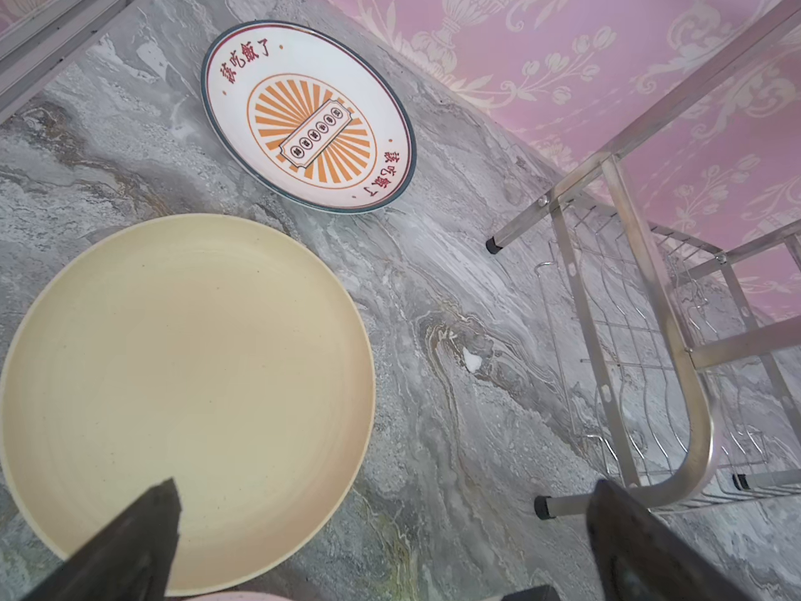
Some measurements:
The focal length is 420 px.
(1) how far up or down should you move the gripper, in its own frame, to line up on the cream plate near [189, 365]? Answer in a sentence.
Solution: It's 0.082m down in the gripper's frame.
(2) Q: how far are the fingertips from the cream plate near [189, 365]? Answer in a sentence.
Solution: I'd put it at 0.205m.
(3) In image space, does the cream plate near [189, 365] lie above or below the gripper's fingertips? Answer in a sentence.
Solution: The cream plate near [189, 365] appears above the gripper's fingertips in the photo.
